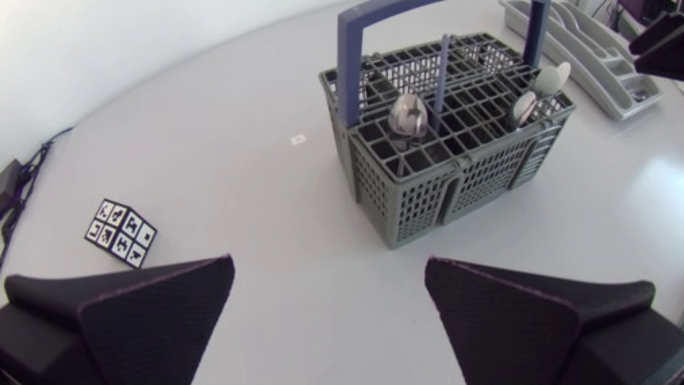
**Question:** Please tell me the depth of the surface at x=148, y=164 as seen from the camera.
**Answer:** 404 millimeters

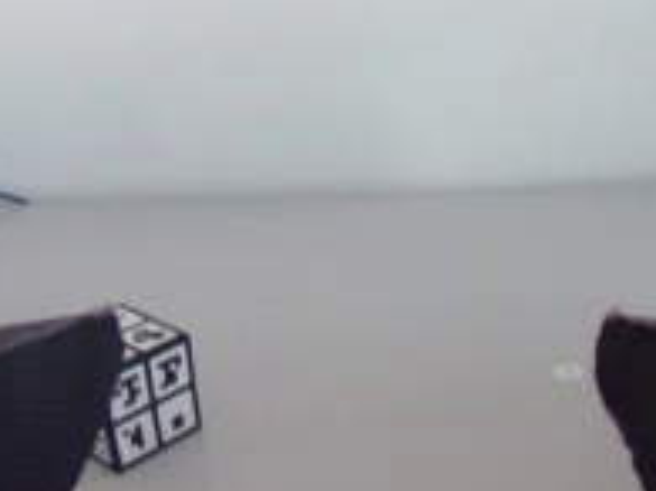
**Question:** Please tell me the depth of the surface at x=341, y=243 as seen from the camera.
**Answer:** 671 millimeters

